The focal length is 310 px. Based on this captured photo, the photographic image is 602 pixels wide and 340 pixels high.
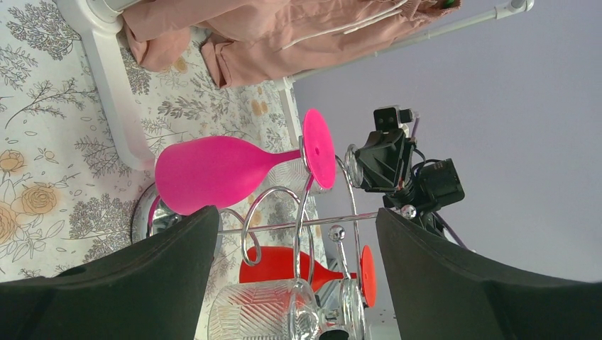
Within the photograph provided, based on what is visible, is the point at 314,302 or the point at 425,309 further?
the point at 314,302

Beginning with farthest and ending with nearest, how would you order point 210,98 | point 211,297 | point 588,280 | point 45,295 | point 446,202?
1. point 588,280
2. point 210,98
3. point 446,202
4. point 211,297
5. point 45,295

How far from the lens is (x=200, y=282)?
0.402 ft

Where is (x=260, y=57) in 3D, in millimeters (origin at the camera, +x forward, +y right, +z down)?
(566, -77, -216)

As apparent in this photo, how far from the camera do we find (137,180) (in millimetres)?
374

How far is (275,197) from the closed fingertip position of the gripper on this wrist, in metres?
0.541

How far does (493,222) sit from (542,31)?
1.606 ft

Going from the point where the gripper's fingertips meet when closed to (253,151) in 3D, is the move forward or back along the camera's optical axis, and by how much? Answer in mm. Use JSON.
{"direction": "forward", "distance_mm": 156}

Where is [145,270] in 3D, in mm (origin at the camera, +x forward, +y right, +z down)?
(80, -41, 26)

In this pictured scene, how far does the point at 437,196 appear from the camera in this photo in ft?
1.627

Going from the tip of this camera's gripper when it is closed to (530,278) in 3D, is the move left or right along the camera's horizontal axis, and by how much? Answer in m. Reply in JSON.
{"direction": "right", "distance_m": 0.050}

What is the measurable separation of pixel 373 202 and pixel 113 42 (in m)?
0.765

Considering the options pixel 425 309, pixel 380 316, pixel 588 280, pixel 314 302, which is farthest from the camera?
pixel 588 280

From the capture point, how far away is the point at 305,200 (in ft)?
0.888

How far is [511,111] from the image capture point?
775 mm

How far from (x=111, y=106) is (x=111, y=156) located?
5.6cm

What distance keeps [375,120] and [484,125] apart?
45.1 centimetres

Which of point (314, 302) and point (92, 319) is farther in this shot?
point (314, 302)

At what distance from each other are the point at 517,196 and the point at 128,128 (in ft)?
2.917

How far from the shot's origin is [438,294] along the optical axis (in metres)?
0.083

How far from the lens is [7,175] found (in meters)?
0.259

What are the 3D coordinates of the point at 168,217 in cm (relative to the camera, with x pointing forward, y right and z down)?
(39.9, -17.6, 5.8)

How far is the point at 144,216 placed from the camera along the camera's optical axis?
0.372 m

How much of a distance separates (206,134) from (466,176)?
69.3 cm

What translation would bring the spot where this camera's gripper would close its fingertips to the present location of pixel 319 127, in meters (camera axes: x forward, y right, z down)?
(0.138, 0.018, -0.062)

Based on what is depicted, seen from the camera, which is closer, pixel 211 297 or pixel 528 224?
pixel 211 297

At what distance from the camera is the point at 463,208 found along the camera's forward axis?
0.841m
